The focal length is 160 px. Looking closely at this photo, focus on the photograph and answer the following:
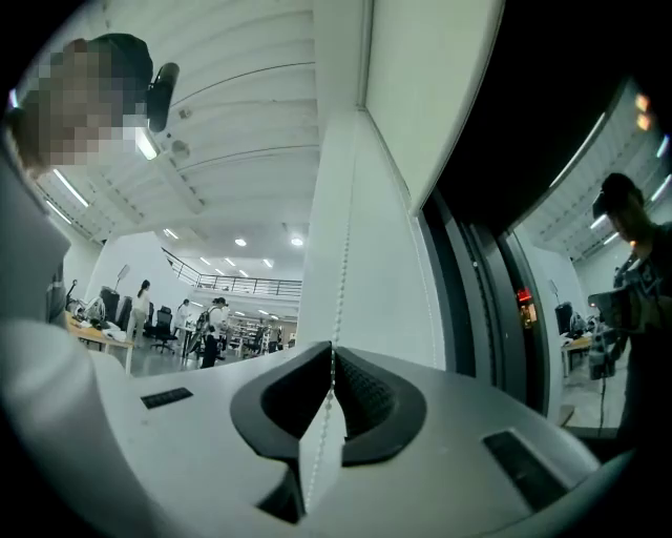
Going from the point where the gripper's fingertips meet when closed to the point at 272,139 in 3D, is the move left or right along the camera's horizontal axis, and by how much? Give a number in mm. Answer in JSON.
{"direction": "left", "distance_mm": 504}

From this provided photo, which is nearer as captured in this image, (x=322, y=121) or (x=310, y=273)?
(x=310, y=273)

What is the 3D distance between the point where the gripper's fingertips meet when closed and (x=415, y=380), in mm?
67

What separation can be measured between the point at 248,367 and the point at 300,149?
1.627m

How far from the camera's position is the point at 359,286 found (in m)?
0.261

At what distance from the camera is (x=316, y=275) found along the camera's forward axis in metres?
0.272

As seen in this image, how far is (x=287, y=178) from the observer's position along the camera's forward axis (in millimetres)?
1503

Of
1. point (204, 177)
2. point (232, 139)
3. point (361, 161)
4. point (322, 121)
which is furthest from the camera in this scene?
point (204, 177)

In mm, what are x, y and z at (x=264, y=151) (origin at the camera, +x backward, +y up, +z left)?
(-1219, 1089, 624)

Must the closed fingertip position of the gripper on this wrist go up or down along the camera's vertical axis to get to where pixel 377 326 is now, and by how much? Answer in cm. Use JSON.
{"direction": "down", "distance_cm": 3.6}

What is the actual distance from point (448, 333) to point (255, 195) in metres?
2.096

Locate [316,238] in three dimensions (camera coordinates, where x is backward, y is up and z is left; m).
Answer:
(-0.304, 0.059, 0.028)

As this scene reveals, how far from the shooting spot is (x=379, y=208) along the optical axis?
331 mm

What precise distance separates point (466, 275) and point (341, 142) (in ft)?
1.866

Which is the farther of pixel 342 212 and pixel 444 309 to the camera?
pixel 342 212

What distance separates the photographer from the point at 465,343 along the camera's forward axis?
0.605 ft

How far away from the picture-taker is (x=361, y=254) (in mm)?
286

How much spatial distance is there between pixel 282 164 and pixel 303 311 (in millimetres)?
1612

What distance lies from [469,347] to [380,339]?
0.467 feet

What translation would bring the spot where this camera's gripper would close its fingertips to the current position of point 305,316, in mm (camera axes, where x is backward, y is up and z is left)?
(-134, -23, 34)

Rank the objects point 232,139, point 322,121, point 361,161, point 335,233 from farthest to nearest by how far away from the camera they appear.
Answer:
point 232,139
point 322,121
point 361,161
point 335,233

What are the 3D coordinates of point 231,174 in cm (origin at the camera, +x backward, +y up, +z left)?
(-141.8, 102.2, 108.6)

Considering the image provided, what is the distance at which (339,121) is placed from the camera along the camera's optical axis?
601mm

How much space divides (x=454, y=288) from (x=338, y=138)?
2.033 feet

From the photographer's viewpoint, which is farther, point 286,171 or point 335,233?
point 286,171

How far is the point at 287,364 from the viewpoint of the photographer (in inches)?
2.88

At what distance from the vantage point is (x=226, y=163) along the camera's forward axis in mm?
1282
